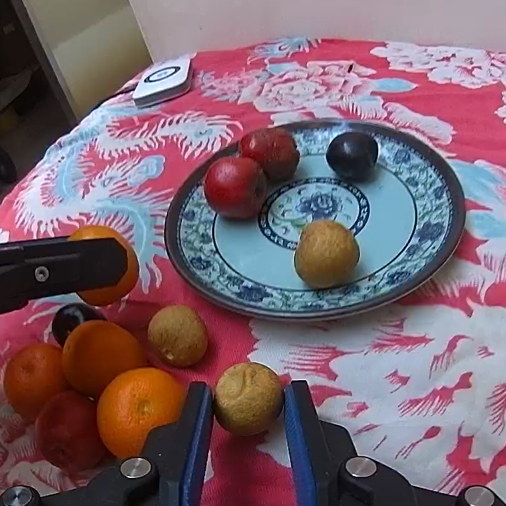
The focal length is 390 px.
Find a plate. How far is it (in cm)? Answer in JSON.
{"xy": [407, 215], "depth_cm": 17.6}
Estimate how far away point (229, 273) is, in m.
0.177
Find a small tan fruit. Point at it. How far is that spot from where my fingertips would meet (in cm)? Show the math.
Where the fingertips would meet: pixel (254, 400), depth ≈ 12.9 cm
Small tan fruit: pixel (248, 391), depth ≈ 11.6 cm
Ahead = object depth − fingertip depth = 11.6 − 12.9 = -1.3 cm
Right of the fingertips ≈ -0.2 cm
Down from the fingertips ≈ -0.6 cm
Total distance = √(ahead² + right² + down²) = √((-1.3)² + (-0.2)² + (-0.6)²) = 1.4 cm
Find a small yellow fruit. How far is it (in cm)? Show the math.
Location: (326, 259)
Edges: (310, 286), (341, 225)
Apparent size = √((341 − 310)² + (286 − 225)²) = 68 px
True size ≈ 2.7 cm
Depth = focal length × true size ÷ apparent size = 390 × 2.7 ÷ 68 = 15.5 cm
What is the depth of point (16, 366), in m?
0.142
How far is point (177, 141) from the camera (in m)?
0.282
